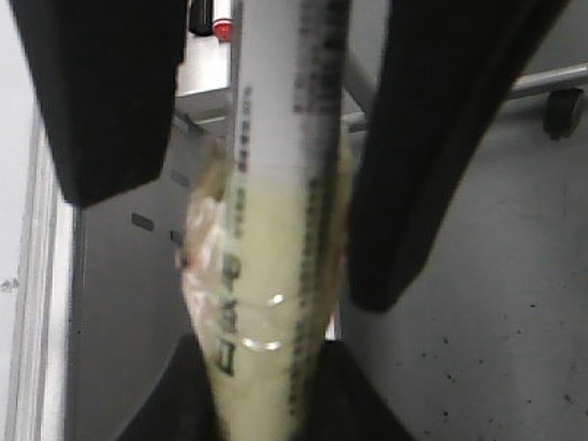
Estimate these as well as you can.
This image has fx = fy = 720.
Operator: Relative to the camera, is point [169, 345] farther off than point [253, 412]?
Robot: Yes.
Operator: How much distance separates the camera from point [89, 41]?
Robot: Around 95 mm.
Operator: farther from camera: point [441, 149] than the marker at [277, 234]?
Robot: No.
Operator: Seen from the camera, which is farther off, point [190, 279] or point [470, 301]?
Robot: Point [470, 301].
Operator: what is distance of point [221, 224] to the camera
Robot: Around 109 mm.
